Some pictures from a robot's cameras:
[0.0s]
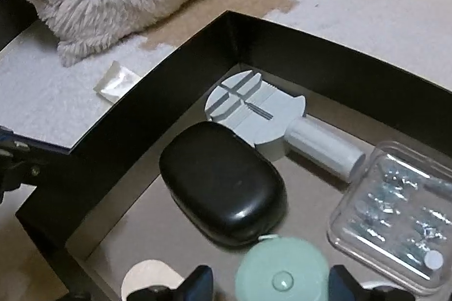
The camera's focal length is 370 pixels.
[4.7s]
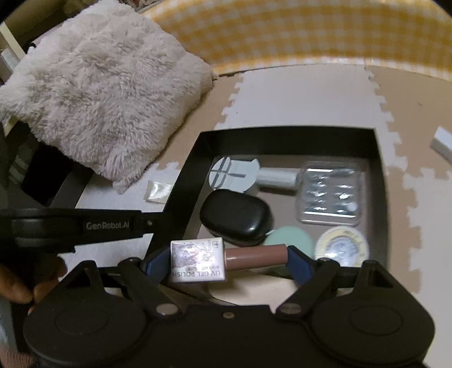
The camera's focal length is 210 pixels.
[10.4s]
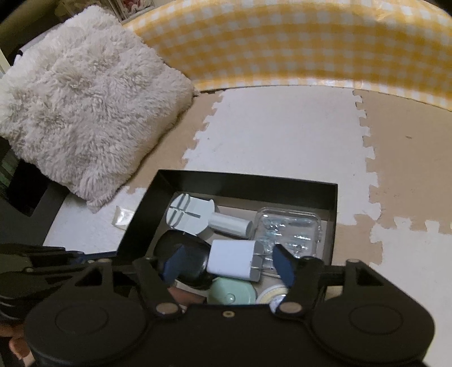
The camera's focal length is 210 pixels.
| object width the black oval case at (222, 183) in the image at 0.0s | 52 mm. |
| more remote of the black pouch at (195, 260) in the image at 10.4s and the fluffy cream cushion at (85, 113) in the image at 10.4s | The fluffy cream cushion. |
